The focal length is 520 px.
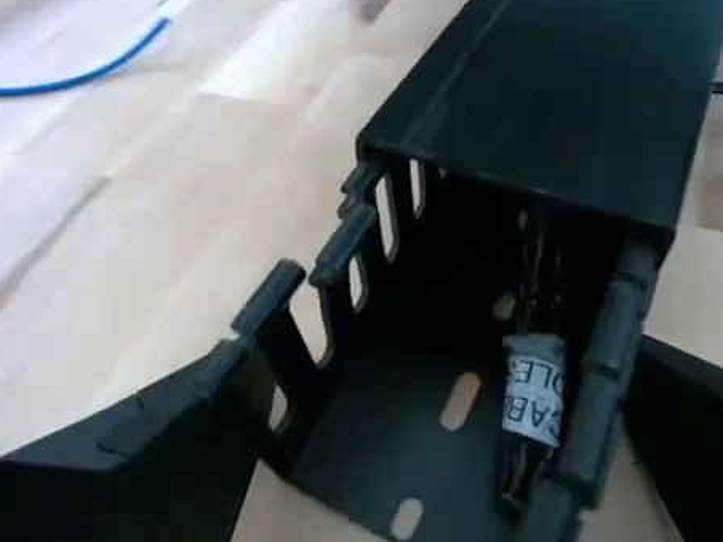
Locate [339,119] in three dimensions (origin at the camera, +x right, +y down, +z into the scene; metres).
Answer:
(-0.007, -0.050, 0.171)

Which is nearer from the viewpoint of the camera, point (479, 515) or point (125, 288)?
point (479, 515)

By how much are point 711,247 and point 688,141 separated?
0.164 ft

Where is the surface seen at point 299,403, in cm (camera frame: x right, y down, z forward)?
(-1.2, 2.6, 10.2)

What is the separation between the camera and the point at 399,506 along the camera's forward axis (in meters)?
0.099

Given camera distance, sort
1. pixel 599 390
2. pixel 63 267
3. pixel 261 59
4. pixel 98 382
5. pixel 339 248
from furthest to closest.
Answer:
pixel 261 59
pixel 63 267
pixel 98 382
pixel 339 248
pixel 599 390

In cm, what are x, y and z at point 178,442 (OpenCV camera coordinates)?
(-2.4, 2.2, 6.9)

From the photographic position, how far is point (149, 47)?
0.219 meters

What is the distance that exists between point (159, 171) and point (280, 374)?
104 mm

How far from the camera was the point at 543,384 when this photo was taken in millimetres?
97

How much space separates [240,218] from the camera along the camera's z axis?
15.2 cm

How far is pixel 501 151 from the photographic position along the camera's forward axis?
9.0 centimetres

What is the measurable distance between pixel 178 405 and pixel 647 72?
4.04 inches

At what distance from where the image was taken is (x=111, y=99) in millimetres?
200

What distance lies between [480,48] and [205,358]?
8.2 cm

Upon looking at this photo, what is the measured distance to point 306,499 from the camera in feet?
0.338

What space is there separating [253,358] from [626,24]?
0.102 metres

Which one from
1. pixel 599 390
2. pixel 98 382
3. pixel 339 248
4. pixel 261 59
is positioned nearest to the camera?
pixel 599 390

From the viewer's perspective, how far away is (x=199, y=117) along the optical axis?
0.185 meters

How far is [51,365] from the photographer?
135 mm

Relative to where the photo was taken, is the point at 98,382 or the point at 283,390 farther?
the point at 98,382

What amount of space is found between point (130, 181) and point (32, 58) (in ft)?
0.341

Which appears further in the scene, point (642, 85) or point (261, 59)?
point (261, 59)
